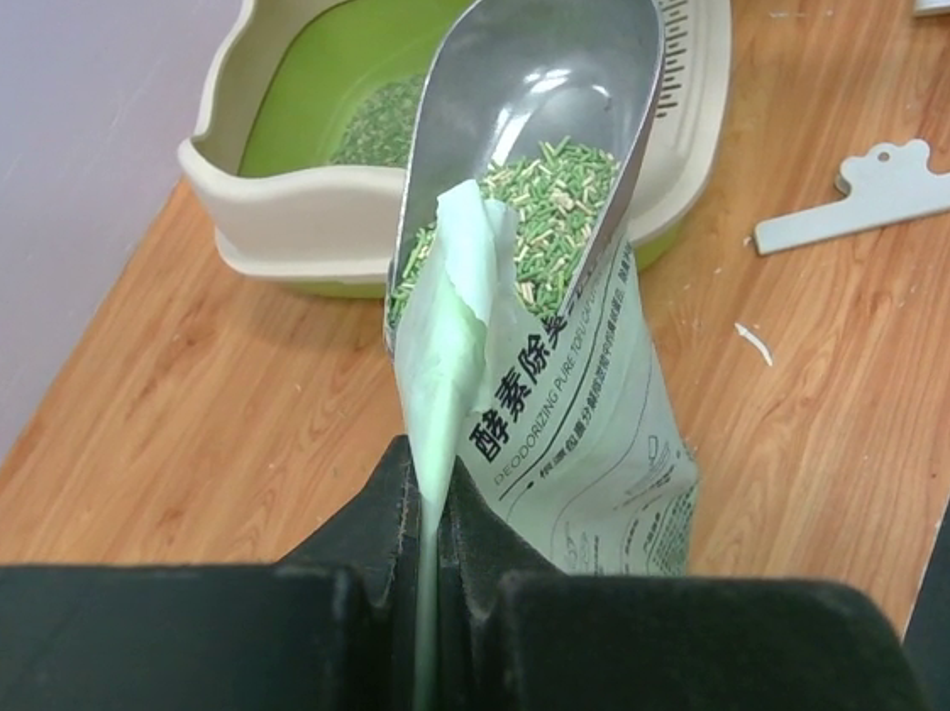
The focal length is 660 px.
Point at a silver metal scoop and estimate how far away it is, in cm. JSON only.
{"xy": [551, 58], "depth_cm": 23.1}
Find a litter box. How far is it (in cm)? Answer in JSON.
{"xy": [322, 34], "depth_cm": 57.0}
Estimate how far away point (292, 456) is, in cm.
50.1
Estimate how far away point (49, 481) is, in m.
0.604
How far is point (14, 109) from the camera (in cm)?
56.5
